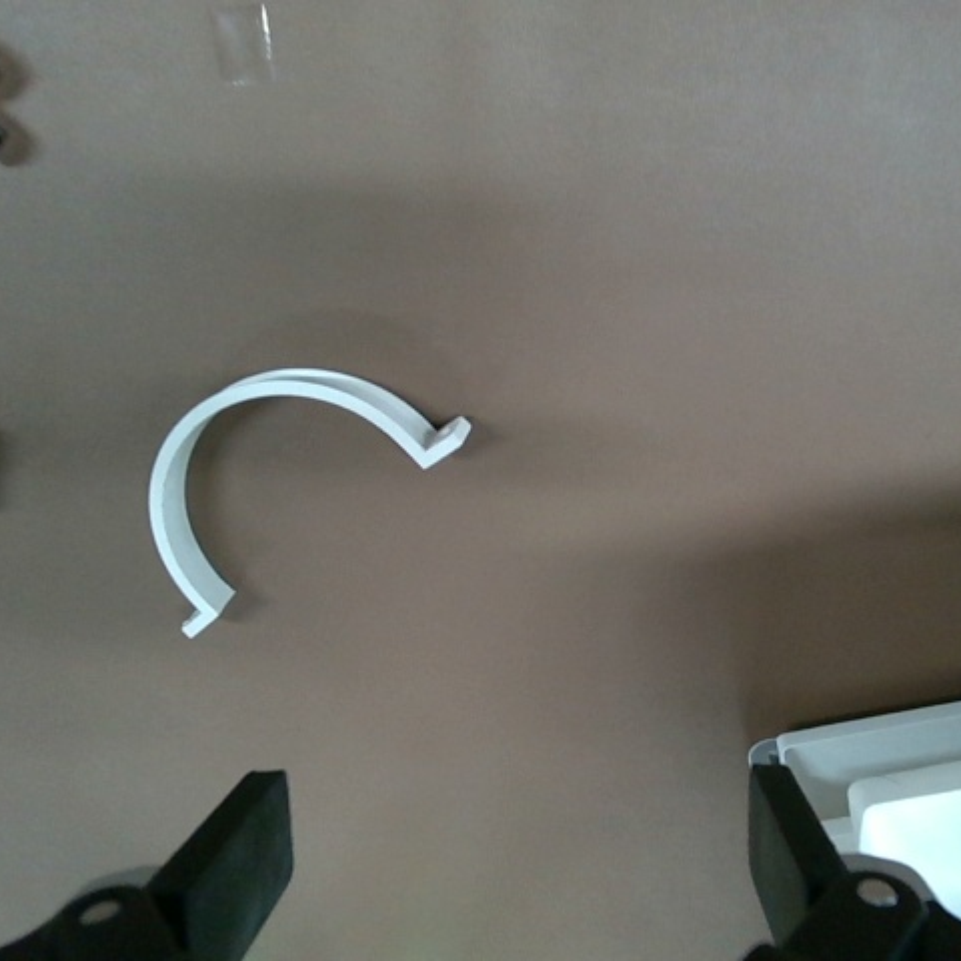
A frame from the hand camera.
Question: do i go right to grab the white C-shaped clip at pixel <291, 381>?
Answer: No

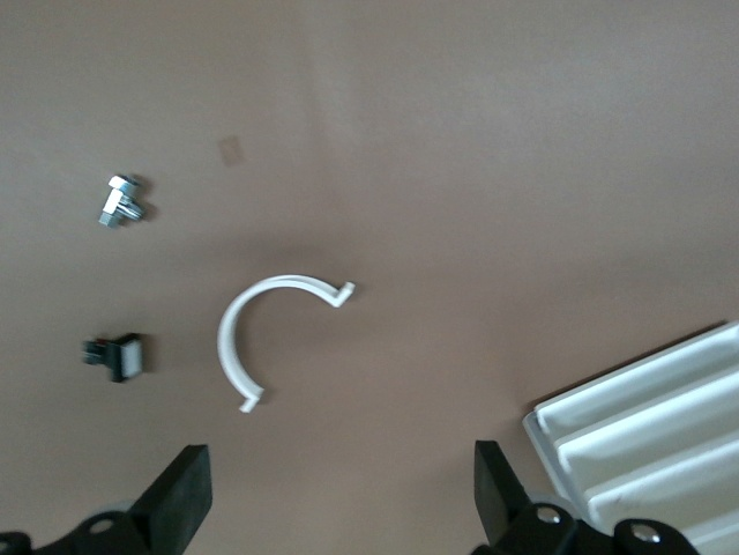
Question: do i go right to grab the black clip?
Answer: No

